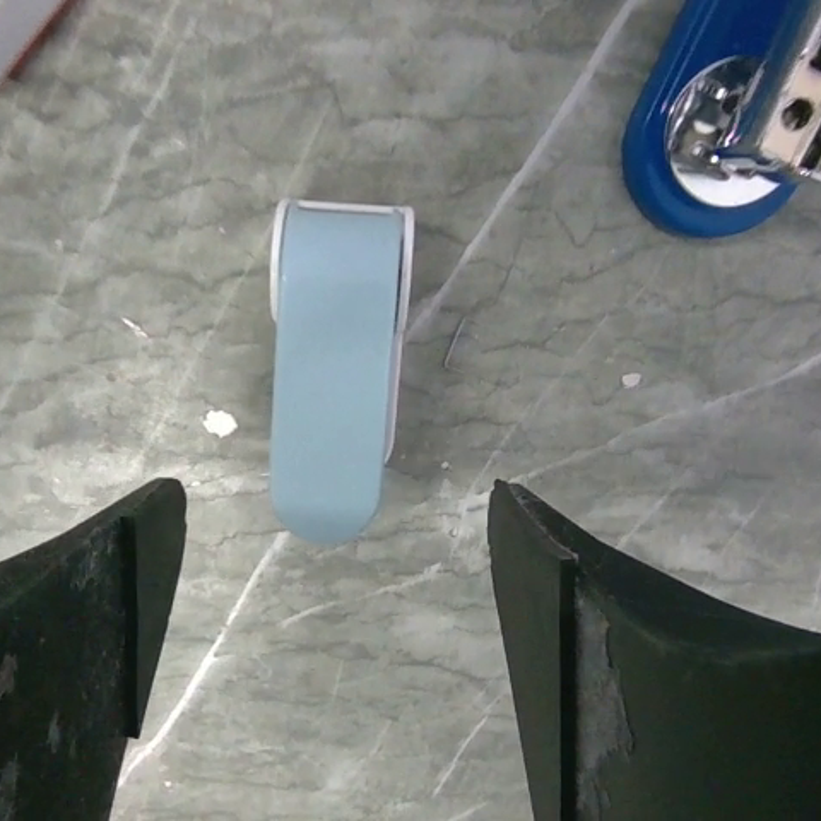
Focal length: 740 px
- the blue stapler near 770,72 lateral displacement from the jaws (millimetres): 77 to the right
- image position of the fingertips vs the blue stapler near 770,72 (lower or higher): lower
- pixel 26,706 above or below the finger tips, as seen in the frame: below
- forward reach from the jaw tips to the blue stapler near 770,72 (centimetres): 5
